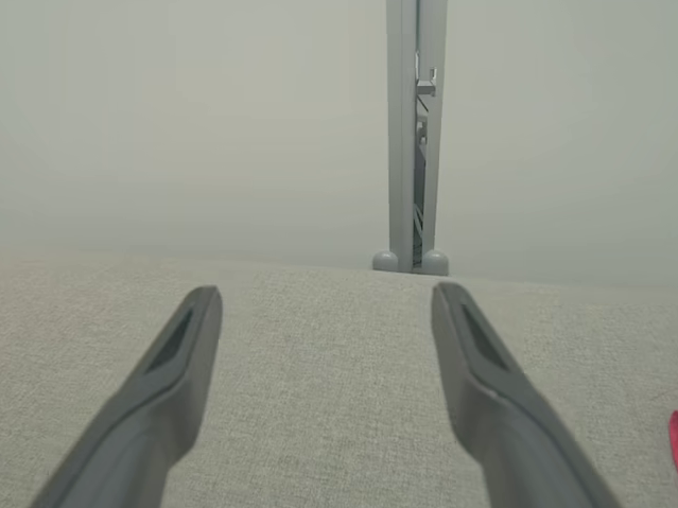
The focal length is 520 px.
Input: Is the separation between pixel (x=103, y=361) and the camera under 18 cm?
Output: no
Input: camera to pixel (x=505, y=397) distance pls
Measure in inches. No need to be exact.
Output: I'd say 3 in.
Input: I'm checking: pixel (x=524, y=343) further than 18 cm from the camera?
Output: yes
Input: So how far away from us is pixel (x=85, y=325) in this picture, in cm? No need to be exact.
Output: It's 42 cm away.
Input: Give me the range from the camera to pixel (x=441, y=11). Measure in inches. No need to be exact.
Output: Maybe 25 in.
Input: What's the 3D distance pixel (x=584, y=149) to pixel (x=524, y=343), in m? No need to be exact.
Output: Just about 0.38 m.
